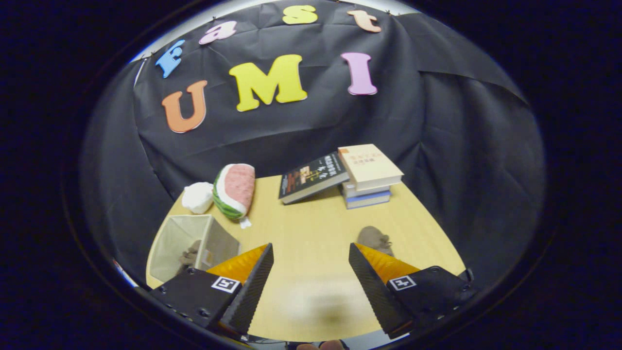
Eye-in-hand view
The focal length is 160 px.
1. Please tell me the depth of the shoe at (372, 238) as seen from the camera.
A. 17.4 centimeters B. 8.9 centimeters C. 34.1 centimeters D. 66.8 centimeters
C
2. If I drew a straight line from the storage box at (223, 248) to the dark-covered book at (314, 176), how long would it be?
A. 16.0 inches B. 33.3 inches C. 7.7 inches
A
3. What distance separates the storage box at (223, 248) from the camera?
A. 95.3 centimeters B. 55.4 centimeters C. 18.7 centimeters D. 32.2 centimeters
D
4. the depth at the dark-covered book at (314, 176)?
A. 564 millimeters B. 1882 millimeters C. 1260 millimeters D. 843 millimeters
A
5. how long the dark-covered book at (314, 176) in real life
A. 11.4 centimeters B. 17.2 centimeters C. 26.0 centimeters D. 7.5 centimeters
C
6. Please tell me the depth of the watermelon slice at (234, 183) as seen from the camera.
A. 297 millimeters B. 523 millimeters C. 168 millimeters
B
